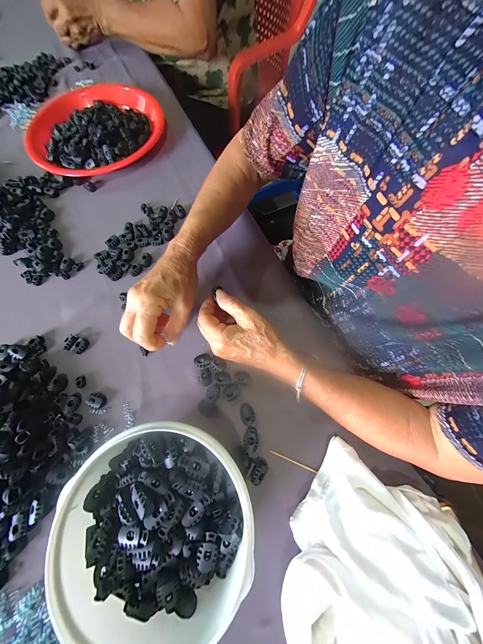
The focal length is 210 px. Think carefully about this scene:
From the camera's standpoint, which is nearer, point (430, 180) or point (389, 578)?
point (430, 180)

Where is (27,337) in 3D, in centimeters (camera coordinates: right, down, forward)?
(-30.4, 2.1, 30.2)

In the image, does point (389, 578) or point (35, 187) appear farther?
point (35, 187)

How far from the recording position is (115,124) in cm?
39.8

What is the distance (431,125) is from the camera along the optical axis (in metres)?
0.141

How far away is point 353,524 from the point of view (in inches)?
7.96

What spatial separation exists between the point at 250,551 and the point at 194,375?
174 millimetres

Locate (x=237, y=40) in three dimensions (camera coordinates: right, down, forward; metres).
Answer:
(-0.011, -0.712, 0.539)

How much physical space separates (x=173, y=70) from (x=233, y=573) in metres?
0.969

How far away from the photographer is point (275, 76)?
0.729 meters

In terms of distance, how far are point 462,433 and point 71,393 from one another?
427 millimetres

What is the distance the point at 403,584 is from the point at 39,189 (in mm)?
697

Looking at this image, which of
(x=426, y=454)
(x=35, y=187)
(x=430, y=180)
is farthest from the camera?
(x=35, y=187)

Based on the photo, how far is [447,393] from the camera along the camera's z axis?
0.652 feet

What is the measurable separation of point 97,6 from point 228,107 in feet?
1.009

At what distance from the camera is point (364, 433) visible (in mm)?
224

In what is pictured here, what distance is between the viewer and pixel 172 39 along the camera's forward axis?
477mm

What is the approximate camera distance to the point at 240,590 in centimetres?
16.0

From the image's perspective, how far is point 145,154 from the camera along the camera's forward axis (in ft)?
1.304

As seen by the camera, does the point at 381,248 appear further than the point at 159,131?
No

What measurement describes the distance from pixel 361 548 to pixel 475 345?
0.661 feet

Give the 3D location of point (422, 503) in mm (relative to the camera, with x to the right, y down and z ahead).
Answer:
(179, 180, 210)

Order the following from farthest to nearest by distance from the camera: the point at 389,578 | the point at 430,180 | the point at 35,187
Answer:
the point at 35,187, the point at 389,578, the point at 430,180
